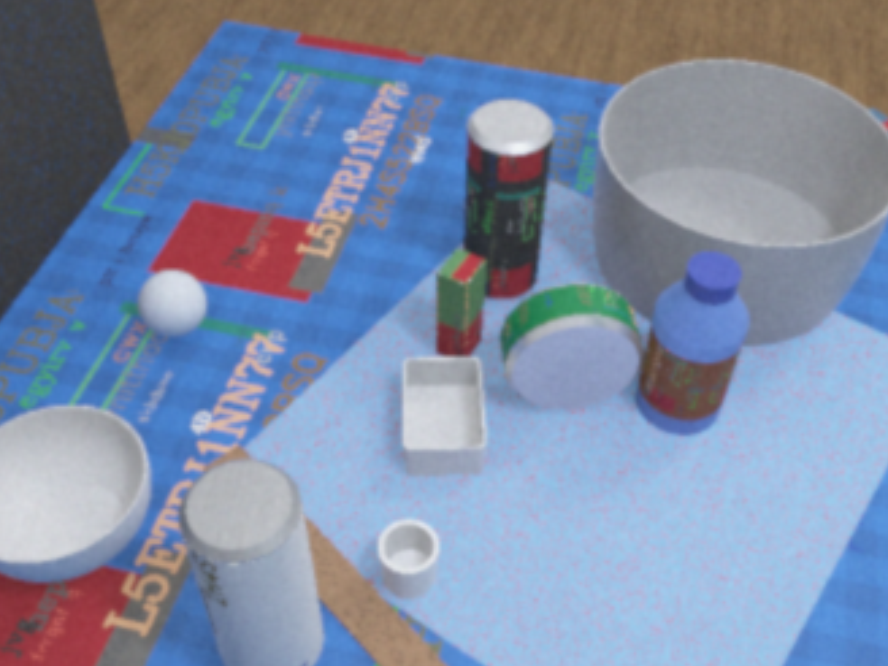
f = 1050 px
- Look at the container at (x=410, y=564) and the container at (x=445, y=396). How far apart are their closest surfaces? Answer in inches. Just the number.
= 2
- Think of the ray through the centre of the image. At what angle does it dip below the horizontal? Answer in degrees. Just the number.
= 48
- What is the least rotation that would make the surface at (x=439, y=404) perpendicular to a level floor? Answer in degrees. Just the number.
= 90
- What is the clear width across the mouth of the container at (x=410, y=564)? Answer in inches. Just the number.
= 1
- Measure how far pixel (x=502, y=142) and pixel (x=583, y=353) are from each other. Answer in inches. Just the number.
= 5
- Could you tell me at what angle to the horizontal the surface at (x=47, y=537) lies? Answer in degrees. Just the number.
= 0
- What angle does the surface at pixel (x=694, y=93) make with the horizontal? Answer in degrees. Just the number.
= 89
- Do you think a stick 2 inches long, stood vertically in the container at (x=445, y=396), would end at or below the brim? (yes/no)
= no
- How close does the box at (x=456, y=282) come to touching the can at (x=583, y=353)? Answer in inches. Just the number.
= 1
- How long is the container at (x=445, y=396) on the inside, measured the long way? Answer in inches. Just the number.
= 3
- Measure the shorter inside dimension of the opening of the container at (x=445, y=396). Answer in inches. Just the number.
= 2
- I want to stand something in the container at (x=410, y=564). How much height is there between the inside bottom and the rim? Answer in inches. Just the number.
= 1
